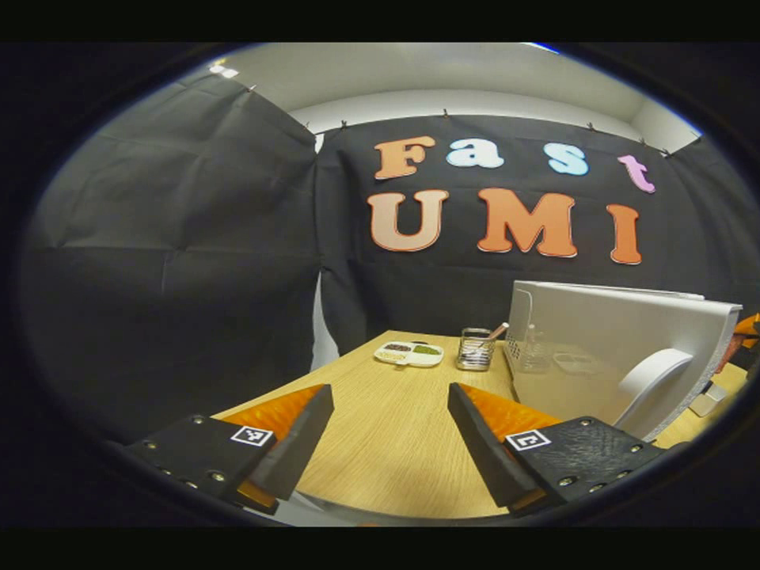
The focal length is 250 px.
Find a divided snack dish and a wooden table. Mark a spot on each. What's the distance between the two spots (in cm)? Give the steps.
Divided snack dish: pixel (408, 354), depth ≈ 66.8 cm
Wooden table: pixel (389, 467), depth ≈ 23.9 cm
Offset in the image plane ≈ 7.3 cm
Depth offset = 66.8 - 23.9 = 42.9 cm
Distance = √(offset in the image plane² + depth offset²) = √(7.3² + 42.9²) = 43.5 cm
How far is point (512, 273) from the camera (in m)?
0.856
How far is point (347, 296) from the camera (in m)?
1.144
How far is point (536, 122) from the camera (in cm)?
75.2
